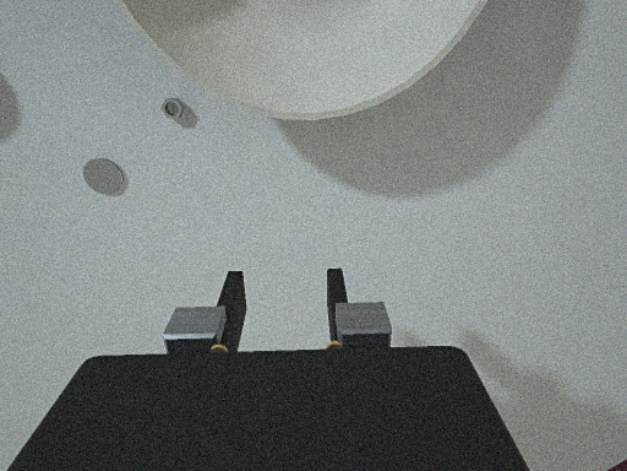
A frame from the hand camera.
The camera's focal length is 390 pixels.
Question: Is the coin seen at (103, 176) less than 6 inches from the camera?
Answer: No

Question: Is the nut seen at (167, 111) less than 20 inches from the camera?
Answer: Yes

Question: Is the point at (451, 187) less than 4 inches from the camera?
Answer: No

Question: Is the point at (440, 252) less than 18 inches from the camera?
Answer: Yes

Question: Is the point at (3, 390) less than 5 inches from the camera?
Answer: No

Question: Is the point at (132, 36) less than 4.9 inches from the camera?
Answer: No

